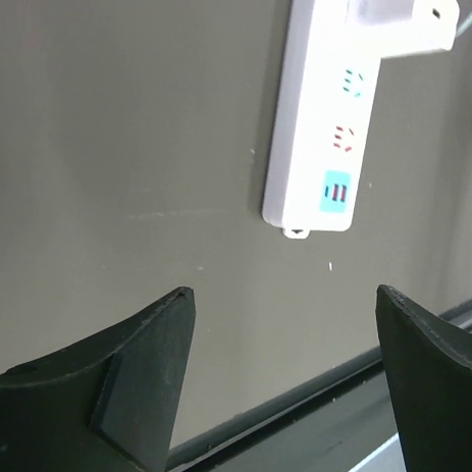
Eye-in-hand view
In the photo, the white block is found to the right of the gripper.
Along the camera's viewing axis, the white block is 0.246 m out.
